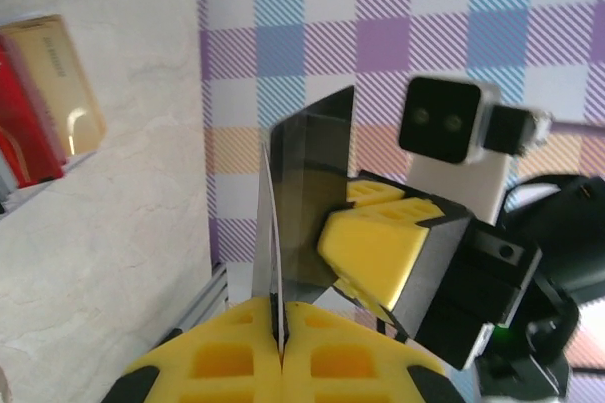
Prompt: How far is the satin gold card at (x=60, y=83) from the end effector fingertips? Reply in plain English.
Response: The straight-line distance between the gripper tips and the satin gold card at (x=60, y=83) is 235 mm.

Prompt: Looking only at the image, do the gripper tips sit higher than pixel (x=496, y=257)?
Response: No.

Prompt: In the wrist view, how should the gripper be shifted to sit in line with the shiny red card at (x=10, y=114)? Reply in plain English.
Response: Before approaching the shiny red card at (x=10, y=114), the arm must first move 161 mm to the left and 3 mm up.

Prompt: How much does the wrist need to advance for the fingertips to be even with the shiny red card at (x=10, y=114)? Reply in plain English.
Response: Measured along the approach axis, the fingertips are short of the shiny red card at (x=10, y=114) by 157 mm.

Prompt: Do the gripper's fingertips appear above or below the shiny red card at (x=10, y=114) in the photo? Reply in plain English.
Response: In the photo, the gripper's fingertips are below the shiny red card at (x=10, y=114).

